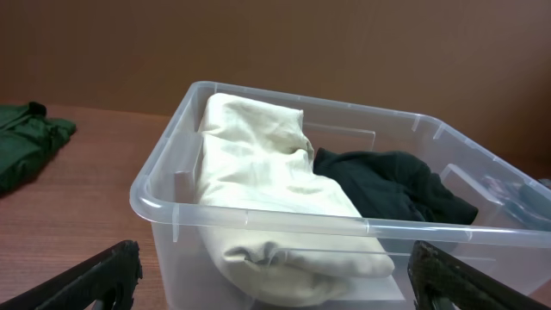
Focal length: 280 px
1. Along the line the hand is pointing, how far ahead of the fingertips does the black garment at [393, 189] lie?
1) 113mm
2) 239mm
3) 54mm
2
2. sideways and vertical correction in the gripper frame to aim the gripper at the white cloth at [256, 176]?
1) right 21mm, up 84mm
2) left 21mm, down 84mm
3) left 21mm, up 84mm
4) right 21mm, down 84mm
2
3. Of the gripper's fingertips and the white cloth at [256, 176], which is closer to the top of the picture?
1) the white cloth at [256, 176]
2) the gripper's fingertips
1
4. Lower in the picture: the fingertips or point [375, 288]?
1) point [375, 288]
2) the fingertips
1
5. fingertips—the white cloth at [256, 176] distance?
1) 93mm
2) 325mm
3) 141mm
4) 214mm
4
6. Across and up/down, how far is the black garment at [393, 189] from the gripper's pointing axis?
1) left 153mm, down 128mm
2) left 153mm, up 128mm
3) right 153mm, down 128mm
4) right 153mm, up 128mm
3
